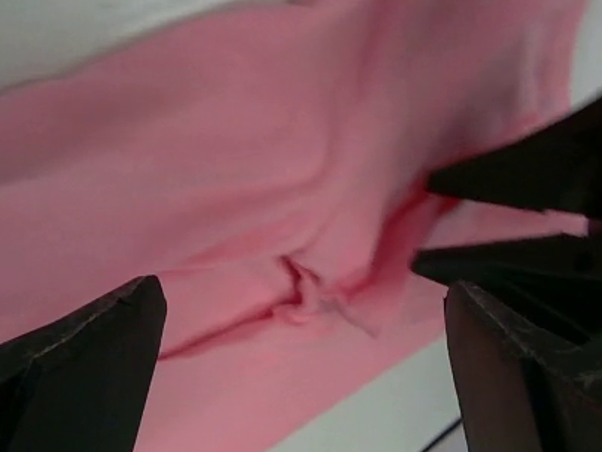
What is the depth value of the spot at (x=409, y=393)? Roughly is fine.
Approximately 0.39 m.
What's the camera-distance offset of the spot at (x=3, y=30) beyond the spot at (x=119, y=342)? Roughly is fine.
Roughly 0.05 m.
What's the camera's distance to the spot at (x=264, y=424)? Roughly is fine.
0.32 m, roughly.
